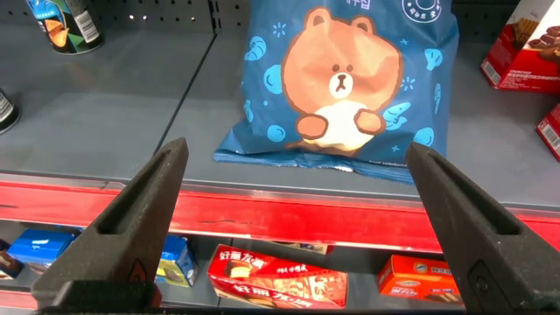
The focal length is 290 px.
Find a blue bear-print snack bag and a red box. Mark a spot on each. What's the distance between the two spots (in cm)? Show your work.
Blue bear-print snack bag: pixel (348, 58), depth ≈ 17.2 cm
Red box: pixel (263, 280), depth ≈ 45.4 cm
Gap across the image ≈ 26.2 cm
Depth gap = 45.4 - 17.2 = 28.2 cm
Distance = √(gap across the image² + depth gap²) = √(26.2² + 28.2²) = 38.5 cm
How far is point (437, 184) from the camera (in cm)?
9.7
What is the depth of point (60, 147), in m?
0.260
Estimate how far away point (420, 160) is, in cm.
10.9
